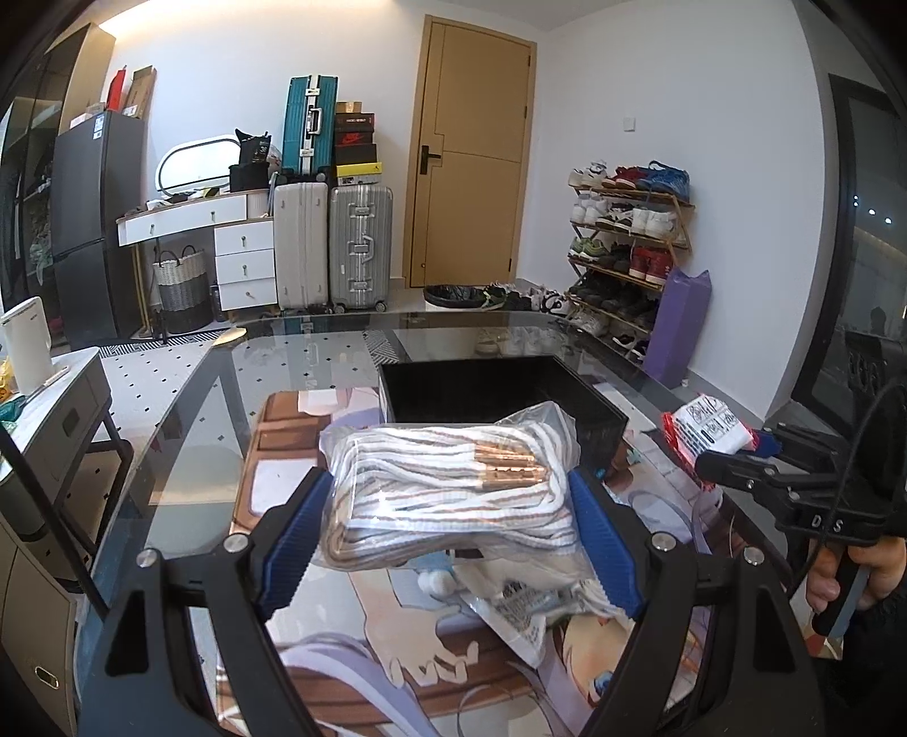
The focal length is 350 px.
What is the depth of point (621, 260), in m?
1.540
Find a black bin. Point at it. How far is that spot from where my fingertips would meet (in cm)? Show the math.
Where the fingertips would meet: at (451, 467), depth: about 13.1 cm
Black bin: at (499, 391), depth: about 33.6 cm
Forward = object depth - fingertip depth = 33.6 - 13.1 = 20.5 cm
Right of the fingertips: about 4.6 cm
Down from the fingertips: about -2.1 cm
Distance = sqrt(forward^2 + right^2 + down^2) = sqrt(20.5^2 + 4.6^2 + (-2.1)^2) = 21.1 cm
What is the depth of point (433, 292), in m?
1.435
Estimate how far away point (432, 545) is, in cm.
9.5
